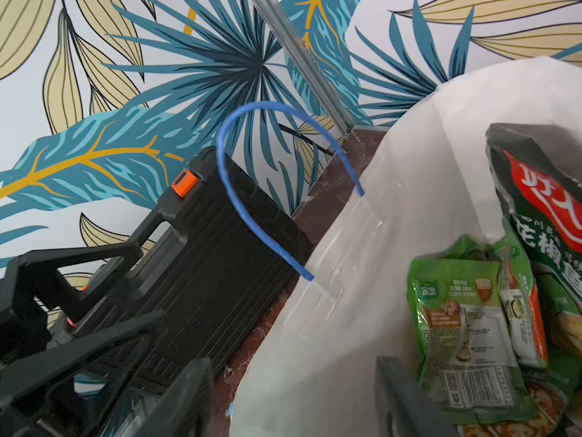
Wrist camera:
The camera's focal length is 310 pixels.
Input: What's the length of the vector from the bag near [303, 420] to the green packet near [471, 375]?
A) 18.4 centimeters B) 1.8 centimeters C) 8.5 centimeters D) 3.9 centimeters
Output: A
Input: I'm curious how wide the green packet near [471, 375] is.
A) 9.0 centimeters B) 18.7 centimeters
Output: A
Input: Now determine: the bag near [303, 420] or the green packet near [471, 375], which is farther from the camera?
A) the green packet B) the bag
Output: A
